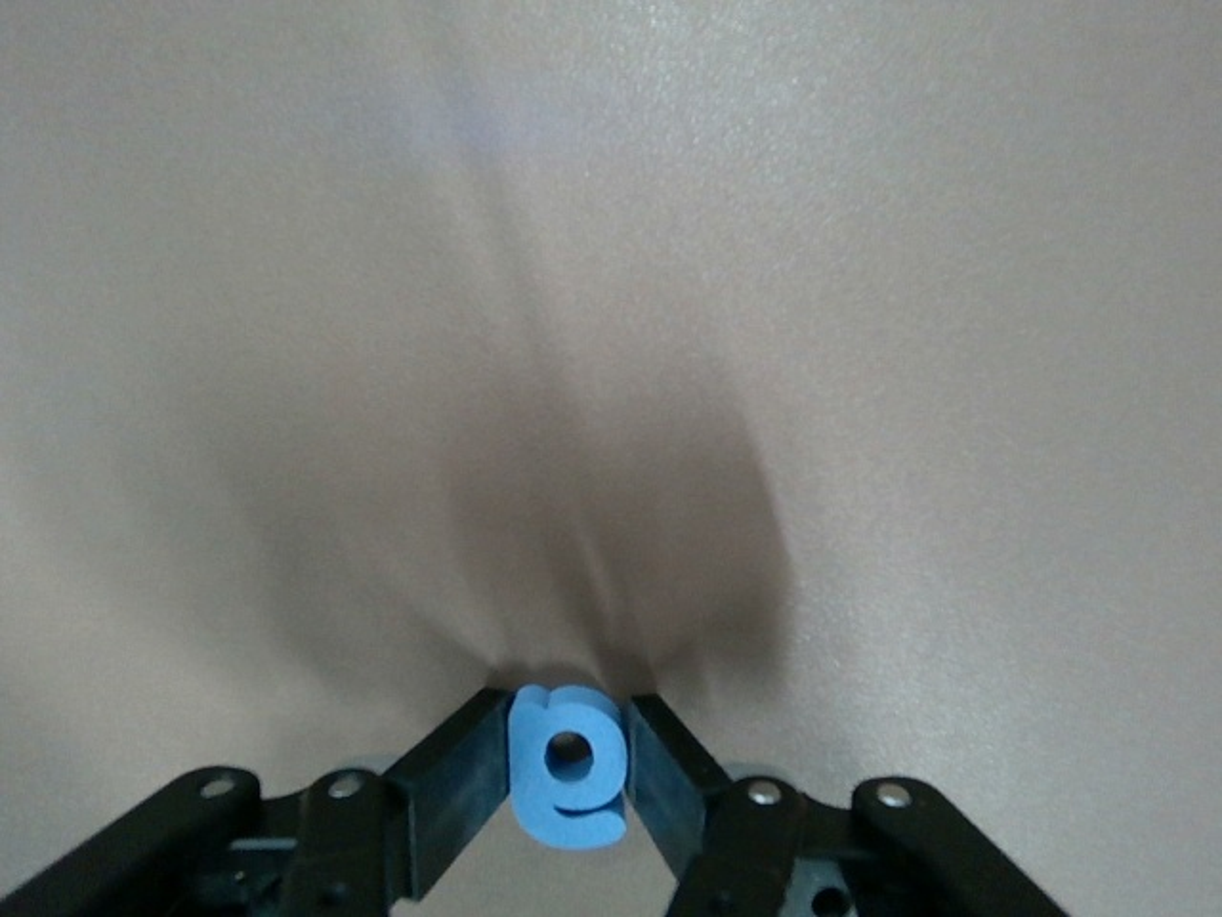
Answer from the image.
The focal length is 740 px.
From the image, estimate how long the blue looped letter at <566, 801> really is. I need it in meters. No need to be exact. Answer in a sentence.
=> The span of the blue looped letter at <566, 801> along its longest direction is 0.03 m.
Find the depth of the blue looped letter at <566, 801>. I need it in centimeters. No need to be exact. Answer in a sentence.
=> From where the picture was taken, the blue looped letter at <566, 801> is about 14 cm away.
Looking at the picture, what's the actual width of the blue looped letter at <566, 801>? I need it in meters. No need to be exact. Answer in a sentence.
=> The true width of the blue looped letter at <566, 801> is 0.02 m.
